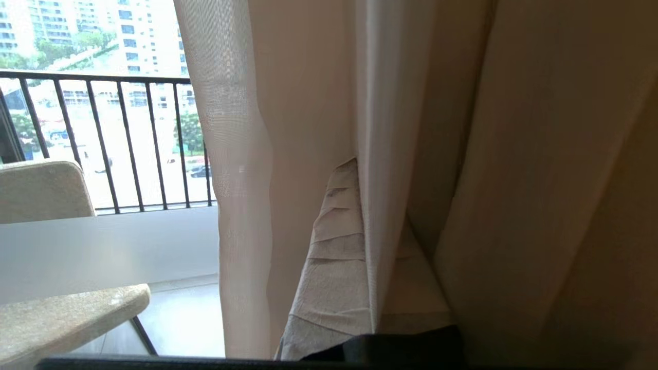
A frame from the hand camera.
Give me the range from the camera to the spot at pixel (120, 334). 144 cm.
